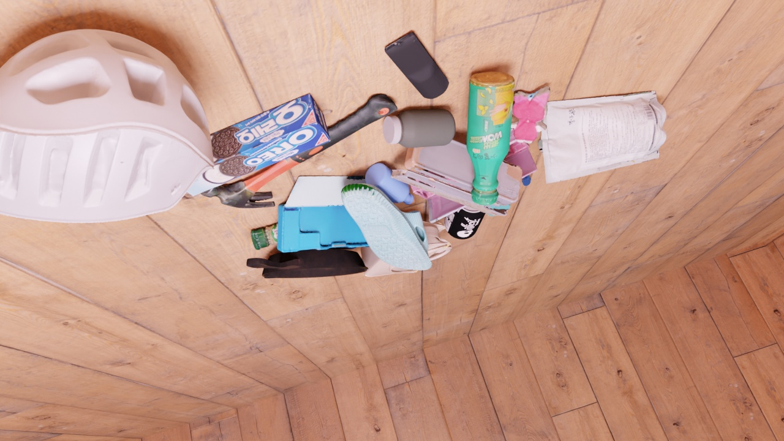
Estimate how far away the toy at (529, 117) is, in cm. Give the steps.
Opposite edges: (534, 91), (528, 143)
Real span across the line of sight ≈ 9.1 cm
Apparent span = √((534 - 528)² + (143 - 91)²) = 52 px
Focal length ≈ 560 px
Depth = focal length × real span / apparent span = 560 × 9.1 / 52 = 98.0 cm
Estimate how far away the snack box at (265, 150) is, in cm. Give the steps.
Opposite edges: (186, 191), (329, 134)
Real span across the line of sight ≈ 22.0 cm
Apparent span = √((329 - 186)² + (191 - 134)²) = 154 px
Depth = focal length × real span / apparent span = 560 × 22.0 / 154 = 80.0 cm
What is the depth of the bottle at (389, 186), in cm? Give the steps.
Opposite edges: (368, 168), (413, 200)
Real span across the line of sight ≈ 10.5 cm
Apparent span = √((413 - 368)² + (200 - 168)²) = 55 px
Depth = focal length × real span / apparent span = 560 × 10.5 / 55 = 106.9 cm
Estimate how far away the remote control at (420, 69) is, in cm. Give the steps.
Opposite edges: (397, 38), (439, 95)
Real span across the line of sight ≈ 10.0 cm
Apparent span = √((439 - 397)² + (95 - 38)²) = 71 px
Depth = focal length × real span / apparent span = 560 × 10.0 / 71 = 78.9 cm
